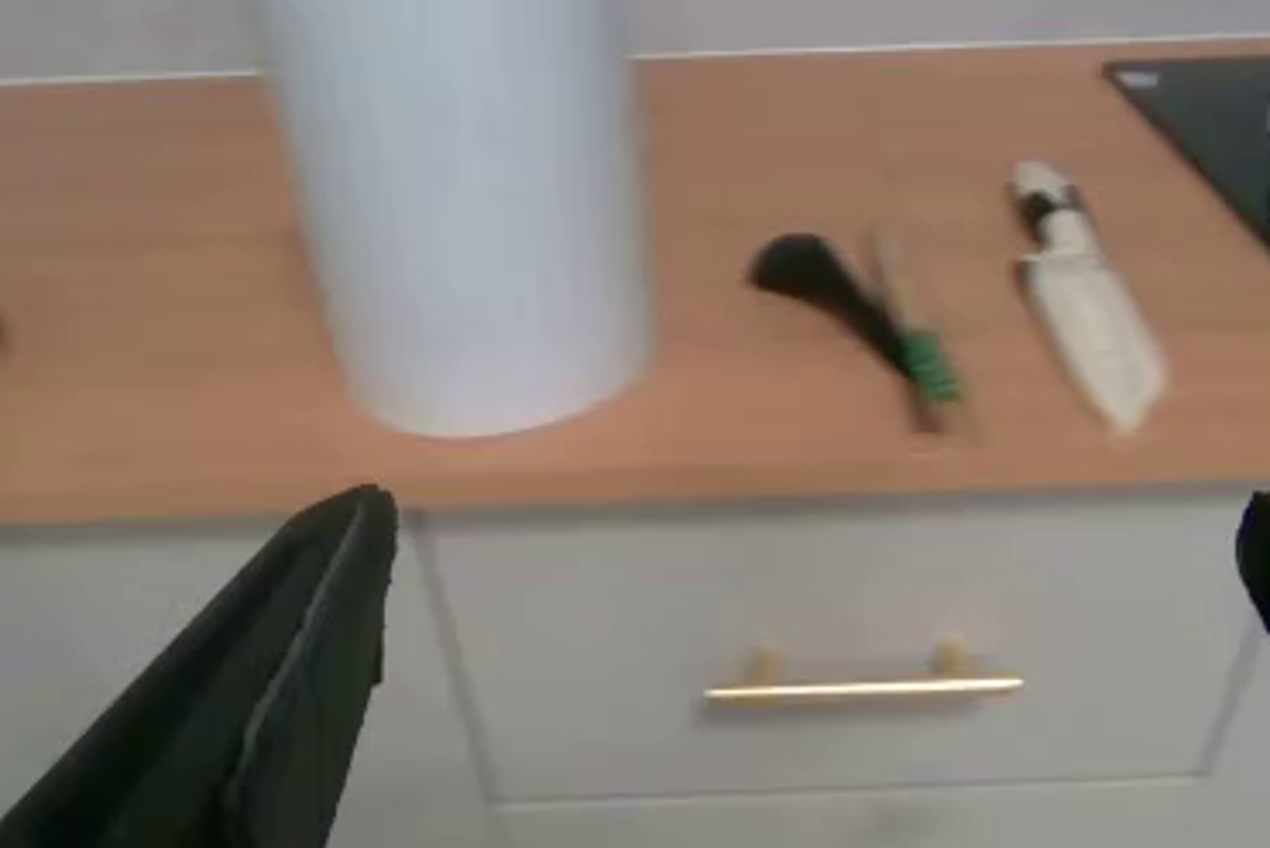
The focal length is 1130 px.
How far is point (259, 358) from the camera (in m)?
0.511
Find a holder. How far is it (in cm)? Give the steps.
Position in the image: (454, 180)
Edge pixels: (301, 195), (639, 156)
Size in pixels = √((639 - 301)² + (195 - 156)²) = 340 px
Physical size ≈ 12.8 cm
Distance from the camera = focal length × physical size / size in pixels = 1130 × 12.8 / 340 = 42.5 cm
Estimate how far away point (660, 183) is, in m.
0.671
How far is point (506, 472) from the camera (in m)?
0.445
